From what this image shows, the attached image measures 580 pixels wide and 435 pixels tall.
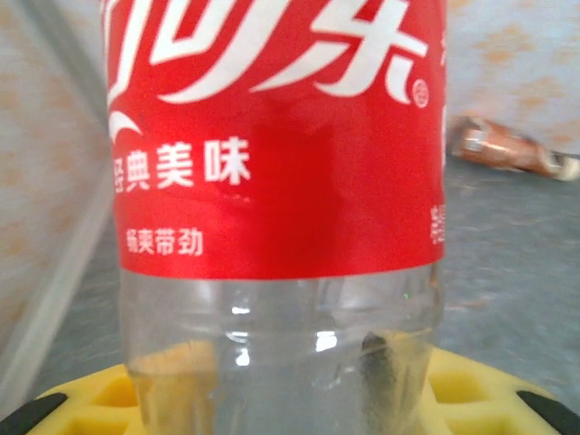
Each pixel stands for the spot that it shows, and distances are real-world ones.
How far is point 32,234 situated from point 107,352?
8.49 inches

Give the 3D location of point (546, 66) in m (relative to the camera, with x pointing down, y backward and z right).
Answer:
(-0.183, -0.438, 0.311)

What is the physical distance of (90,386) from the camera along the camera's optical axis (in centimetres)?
6.8

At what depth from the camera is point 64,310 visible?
45.2 centimetres

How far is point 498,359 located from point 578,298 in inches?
5.22

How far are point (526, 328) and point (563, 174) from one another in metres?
0.228

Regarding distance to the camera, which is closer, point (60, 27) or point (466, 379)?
point (466, 379)

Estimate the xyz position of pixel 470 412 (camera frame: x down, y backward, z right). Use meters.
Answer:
(0.031, -0.057, 0.029)

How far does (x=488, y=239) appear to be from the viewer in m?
0.477

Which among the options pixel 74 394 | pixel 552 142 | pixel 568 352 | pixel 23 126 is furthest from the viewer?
pixel 552 142

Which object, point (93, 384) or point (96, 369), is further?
point (96, 369)

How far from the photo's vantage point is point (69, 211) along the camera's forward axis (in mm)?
565

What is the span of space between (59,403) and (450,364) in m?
0.074

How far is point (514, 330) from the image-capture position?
0.419 m

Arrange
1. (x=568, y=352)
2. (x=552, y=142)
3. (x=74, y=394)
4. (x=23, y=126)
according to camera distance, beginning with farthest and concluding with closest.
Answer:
(x=552, y=142)
(x=23, y=126)
(x=568, y=352)
(x=74, y=394)

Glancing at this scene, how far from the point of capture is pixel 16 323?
47.1 cm

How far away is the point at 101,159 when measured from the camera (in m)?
0.612

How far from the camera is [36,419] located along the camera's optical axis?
0.058 m

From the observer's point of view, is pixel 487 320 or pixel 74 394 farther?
pixel 487 320

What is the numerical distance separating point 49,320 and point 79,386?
0.479 meters

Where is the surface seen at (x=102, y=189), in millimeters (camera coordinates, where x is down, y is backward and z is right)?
(-44, -554, -292)

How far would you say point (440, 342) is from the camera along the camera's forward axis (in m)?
0.414

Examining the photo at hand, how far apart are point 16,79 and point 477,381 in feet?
1.900
